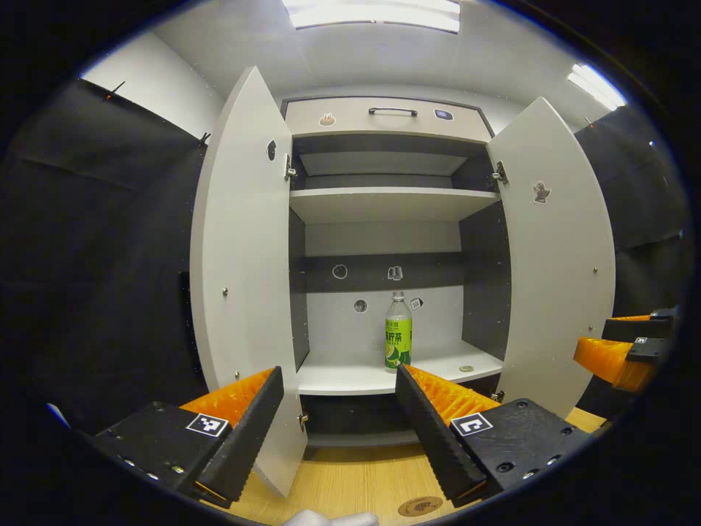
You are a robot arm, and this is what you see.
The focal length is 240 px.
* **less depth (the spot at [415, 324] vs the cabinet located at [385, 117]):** The cabinet located at [385, 117].
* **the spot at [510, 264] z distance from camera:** 15.6 inches.
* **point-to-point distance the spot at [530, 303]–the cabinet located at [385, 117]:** 18.7 inches.
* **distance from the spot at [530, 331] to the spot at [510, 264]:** 6.3 inches.
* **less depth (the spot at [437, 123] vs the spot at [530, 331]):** The spot at [530, 331].
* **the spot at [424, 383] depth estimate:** 4.6 inches.
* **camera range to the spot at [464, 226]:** 23.0 inches.
